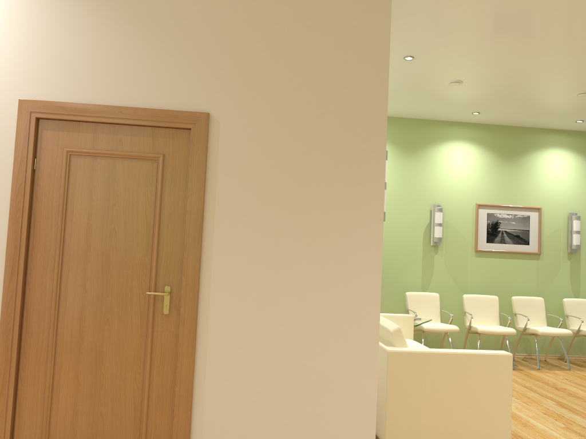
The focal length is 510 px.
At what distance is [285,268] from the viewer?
9.45 feet

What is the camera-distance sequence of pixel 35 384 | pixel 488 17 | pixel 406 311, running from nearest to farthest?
pixel 35 384
pixel 488 17
pixel 406 311

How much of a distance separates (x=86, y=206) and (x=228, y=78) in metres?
1.07

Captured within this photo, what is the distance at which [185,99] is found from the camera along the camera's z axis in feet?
9.43

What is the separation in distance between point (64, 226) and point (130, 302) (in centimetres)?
55

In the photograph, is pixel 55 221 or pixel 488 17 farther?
pixel 488 17

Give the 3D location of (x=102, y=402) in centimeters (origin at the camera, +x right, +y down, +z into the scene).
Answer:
(-103, 99, 275)

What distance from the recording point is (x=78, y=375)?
8.99 ft

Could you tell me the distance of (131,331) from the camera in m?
2.78

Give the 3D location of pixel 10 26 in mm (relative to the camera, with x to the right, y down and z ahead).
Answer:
(-1558, -1066, 2800)

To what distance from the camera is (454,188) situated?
23.9 ft

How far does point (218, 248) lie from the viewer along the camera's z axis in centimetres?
285

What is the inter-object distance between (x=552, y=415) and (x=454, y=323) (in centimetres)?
263

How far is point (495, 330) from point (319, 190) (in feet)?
14.9

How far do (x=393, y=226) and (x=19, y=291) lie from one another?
5.31 metres

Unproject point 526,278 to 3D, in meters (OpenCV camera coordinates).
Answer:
(3.38, 0.86, 7.33)

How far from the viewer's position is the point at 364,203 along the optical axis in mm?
2948

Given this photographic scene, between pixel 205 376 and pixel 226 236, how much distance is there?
781 millimetres

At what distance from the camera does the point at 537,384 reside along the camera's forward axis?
18.6ft

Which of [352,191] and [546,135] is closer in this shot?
[352,191]

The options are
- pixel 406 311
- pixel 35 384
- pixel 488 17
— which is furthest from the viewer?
pixel 406 311

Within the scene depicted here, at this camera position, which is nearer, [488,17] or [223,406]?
[223,406]

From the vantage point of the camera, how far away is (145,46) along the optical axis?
113 inches
